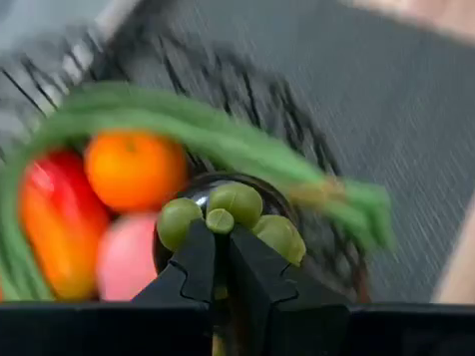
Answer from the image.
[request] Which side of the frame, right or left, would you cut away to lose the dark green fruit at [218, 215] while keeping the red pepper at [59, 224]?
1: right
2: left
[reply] 1: right
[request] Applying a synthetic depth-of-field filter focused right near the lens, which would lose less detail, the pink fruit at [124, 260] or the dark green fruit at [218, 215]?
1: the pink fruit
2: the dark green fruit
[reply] 2: the dark green fruit
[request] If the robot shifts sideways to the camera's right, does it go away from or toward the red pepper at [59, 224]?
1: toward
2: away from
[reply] 2: away from
